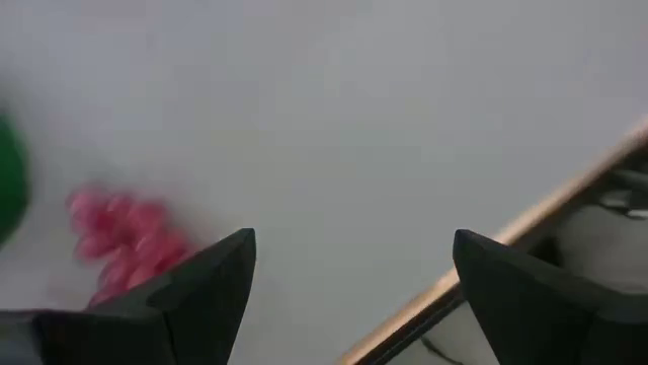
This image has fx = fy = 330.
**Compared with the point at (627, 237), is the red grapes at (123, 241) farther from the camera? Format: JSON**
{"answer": false}

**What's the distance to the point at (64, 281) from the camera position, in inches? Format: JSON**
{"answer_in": 8.5}

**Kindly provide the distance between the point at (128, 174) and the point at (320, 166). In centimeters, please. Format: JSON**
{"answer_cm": 12.3}

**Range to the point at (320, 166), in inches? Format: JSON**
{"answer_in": 8.9}

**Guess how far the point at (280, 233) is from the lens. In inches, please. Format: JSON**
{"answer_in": 9.2}

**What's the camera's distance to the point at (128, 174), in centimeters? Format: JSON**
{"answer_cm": 20.7}

